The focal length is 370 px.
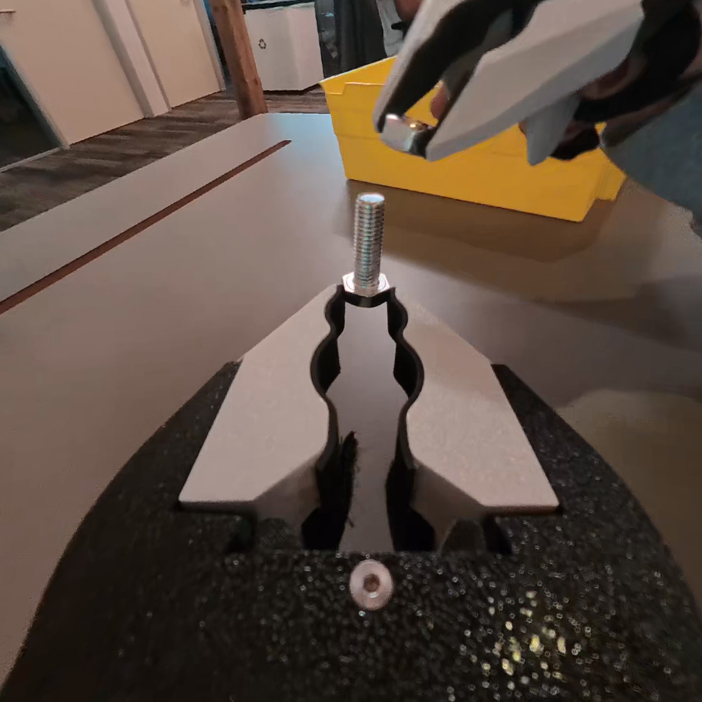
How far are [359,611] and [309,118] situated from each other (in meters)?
0.78

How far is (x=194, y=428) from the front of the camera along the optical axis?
80mm

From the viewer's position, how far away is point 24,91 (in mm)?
2901

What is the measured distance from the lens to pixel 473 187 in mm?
346

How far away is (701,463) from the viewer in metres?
0.17

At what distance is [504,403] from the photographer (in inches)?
3.27

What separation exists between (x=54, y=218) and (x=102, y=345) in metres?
0.29

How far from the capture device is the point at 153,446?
0.08 metres

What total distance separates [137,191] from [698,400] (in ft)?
1.97

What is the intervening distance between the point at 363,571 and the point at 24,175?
388.7 cm

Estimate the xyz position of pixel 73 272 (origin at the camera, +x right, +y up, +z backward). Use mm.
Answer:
(-256, 76, -353)

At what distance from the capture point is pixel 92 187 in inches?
97.02

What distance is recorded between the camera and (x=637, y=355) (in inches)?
8.23

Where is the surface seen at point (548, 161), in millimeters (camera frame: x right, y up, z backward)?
(166, 159, -289)

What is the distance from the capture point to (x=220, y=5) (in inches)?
107.32

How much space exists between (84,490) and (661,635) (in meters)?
0.23

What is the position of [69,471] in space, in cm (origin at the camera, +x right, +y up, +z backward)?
(-14.5, -6.1, -20.5)

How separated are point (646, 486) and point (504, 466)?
5.59 inches
